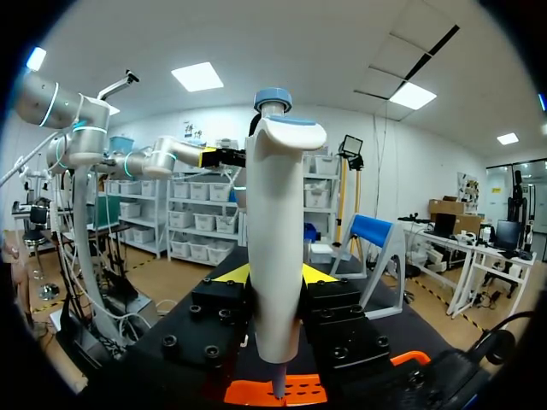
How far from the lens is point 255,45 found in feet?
4.489

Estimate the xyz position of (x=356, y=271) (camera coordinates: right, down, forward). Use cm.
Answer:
(36.2, 32.4, 72.0)

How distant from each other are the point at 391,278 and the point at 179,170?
341.8 centimetres

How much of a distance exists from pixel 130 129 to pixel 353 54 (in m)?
4.466

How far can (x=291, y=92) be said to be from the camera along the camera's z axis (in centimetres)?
235.5

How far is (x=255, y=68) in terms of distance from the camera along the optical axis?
5.895 feet

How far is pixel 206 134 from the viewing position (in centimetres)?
277.1

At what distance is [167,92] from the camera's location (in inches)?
83.63

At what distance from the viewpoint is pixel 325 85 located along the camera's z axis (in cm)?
206.9

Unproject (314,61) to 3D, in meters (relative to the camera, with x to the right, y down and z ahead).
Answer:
(0.430, -1.583, 1.588)

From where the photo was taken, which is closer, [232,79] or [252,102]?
[232,79]

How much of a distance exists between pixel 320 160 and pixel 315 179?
1.072ft

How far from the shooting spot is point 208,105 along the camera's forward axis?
2735 mm

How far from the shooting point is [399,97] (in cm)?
186.3

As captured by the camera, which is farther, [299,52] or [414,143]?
[414,143]

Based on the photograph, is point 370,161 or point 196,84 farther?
point 370,161

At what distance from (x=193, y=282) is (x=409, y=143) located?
4.104 metres
